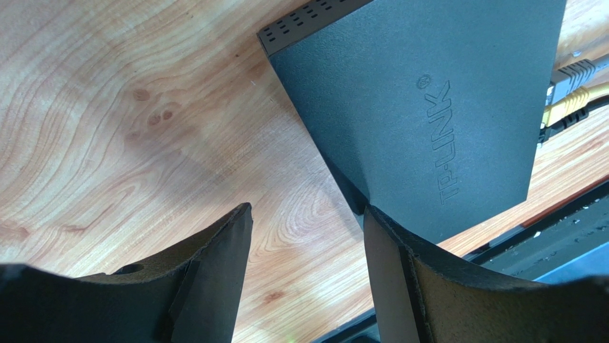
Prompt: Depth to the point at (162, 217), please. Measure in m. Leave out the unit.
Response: 0.152

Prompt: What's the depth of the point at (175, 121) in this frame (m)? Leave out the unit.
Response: 0.121

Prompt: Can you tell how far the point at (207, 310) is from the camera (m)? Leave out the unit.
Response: 0.085

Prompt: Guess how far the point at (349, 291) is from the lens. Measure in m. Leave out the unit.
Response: 0.268

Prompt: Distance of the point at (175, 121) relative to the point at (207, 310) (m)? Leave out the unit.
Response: 0.073

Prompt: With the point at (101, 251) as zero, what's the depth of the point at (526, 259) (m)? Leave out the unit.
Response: 0.168

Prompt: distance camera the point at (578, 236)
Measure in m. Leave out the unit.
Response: 0.319

